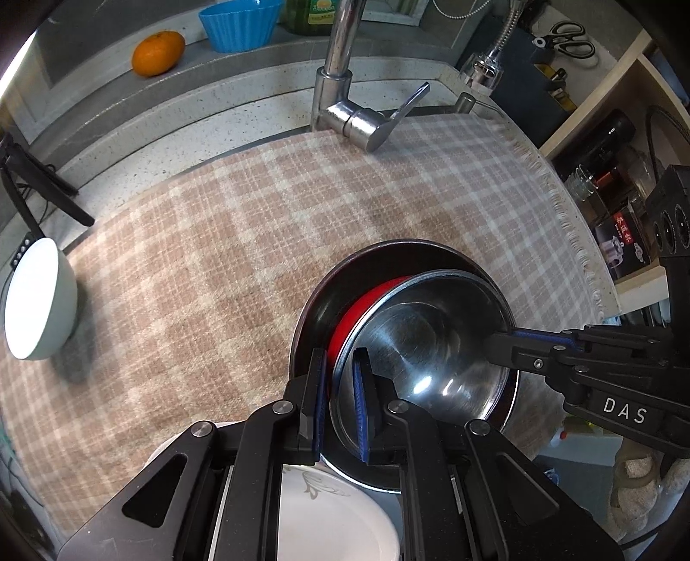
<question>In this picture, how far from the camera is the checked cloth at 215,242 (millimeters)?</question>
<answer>Looks like 200 mm.</answer>
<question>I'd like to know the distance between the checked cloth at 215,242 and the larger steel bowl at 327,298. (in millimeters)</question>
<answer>The distance is about 126 mm.</answer>
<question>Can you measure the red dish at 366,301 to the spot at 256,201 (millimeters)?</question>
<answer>Approximately 156 mm.</answer>
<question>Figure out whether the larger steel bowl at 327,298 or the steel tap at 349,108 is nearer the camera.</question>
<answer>I'd say the larger steel bowl.</answer>
